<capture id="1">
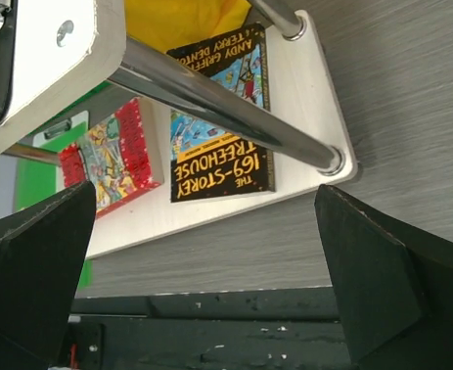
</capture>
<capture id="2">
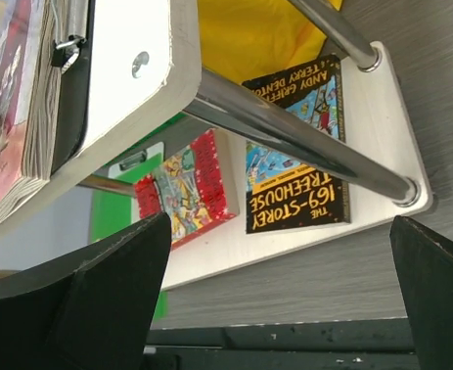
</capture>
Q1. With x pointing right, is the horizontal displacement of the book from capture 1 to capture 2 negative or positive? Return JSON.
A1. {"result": "positive"}

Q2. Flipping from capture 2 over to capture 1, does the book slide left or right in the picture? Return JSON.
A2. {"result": "left"}

